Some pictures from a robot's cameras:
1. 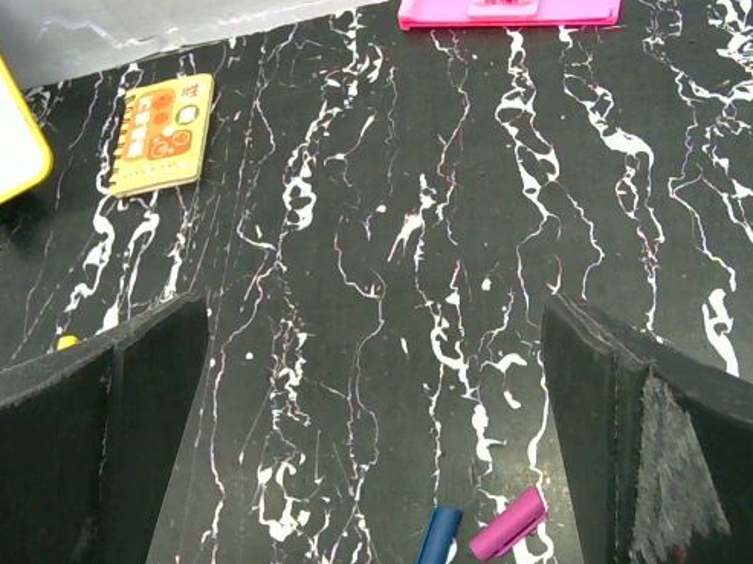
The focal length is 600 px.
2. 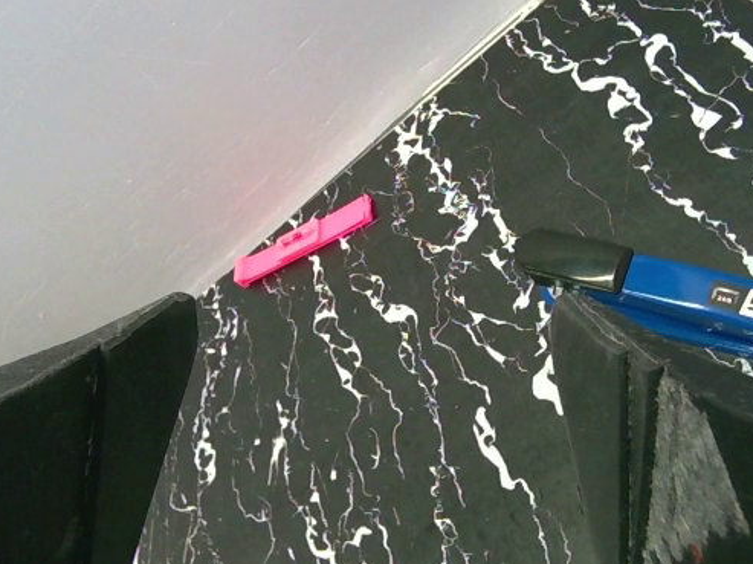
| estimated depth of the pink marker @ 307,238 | 53.9 cm |
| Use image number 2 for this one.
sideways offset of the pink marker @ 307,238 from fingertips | left 7.5 cm |
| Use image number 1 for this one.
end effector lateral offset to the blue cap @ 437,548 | right 2.3 cm |
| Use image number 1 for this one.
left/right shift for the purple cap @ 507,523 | right 5.6 cm |
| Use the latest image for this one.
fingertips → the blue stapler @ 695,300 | 19.7 cm |
